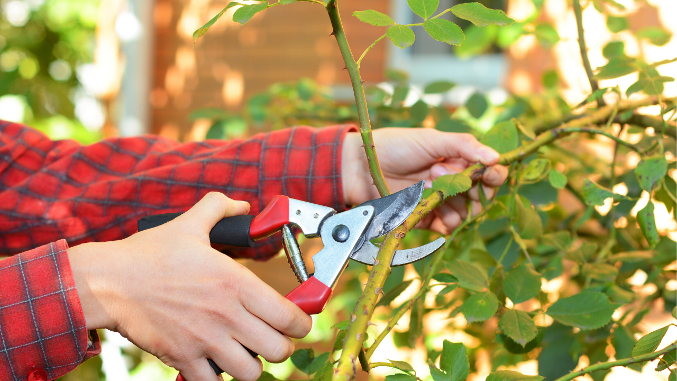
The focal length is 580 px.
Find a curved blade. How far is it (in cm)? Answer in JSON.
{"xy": [399, 255], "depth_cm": 39.7}
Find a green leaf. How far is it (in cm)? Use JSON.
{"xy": [583, 310], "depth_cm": 38.2}
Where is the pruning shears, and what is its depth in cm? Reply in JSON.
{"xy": [330, 229], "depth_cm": 41.0}
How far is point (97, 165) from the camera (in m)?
0.584
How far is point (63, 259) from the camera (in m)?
0.358
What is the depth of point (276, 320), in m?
0.368
